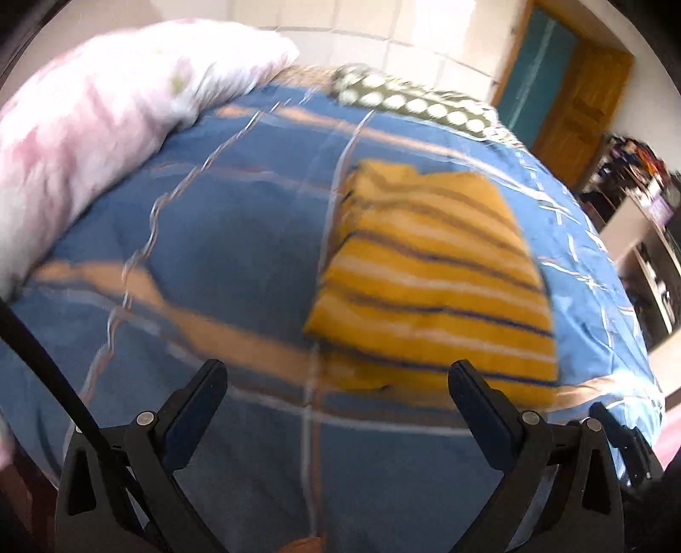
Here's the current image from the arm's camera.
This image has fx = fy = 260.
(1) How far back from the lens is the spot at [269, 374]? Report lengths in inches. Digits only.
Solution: 6.0
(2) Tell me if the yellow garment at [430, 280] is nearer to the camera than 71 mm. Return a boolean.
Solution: false
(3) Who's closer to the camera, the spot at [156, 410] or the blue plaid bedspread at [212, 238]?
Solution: spot at [156, 410]
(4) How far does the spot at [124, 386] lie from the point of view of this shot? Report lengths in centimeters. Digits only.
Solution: 11.9
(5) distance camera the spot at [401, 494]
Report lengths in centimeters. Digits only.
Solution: 11.5
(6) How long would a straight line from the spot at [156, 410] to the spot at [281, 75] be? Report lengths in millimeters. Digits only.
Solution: 1050
